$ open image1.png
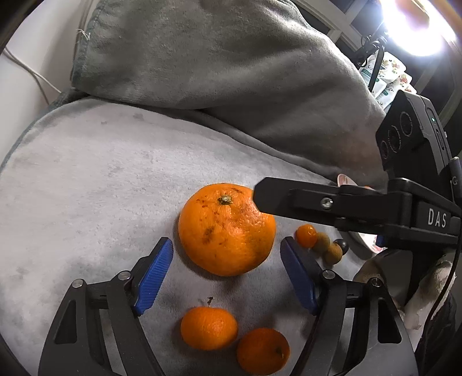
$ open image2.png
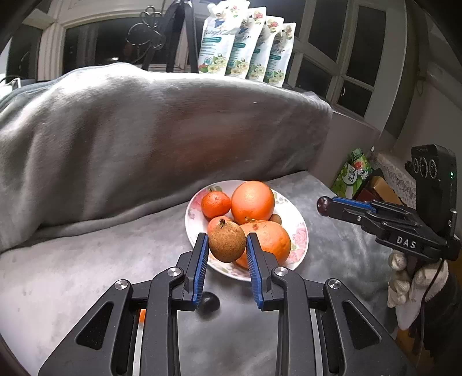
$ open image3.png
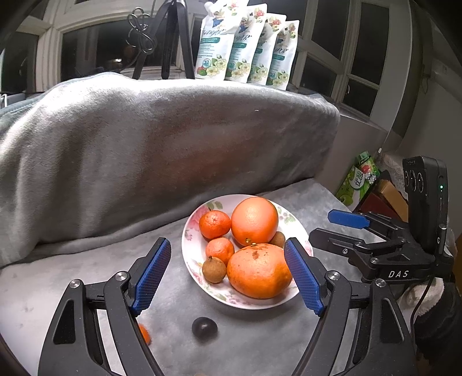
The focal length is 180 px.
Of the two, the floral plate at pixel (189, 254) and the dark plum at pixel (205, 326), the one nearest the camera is the dark plum.
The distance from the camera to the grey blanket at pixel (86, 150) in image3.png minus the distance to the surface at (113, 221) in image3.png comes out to -2.7 in.
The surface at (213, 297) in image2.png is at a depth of 6.4 in.
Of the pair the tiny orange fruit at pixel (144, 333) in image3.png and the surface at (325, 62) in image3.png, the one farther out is the surface at (325, 62) in image3.png.
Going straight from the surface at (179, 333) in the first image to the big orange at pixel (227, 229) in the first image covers 3.2 in.
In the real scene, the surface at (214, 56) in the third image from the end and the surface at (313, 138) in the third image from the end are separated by 7.7 in, point to point.
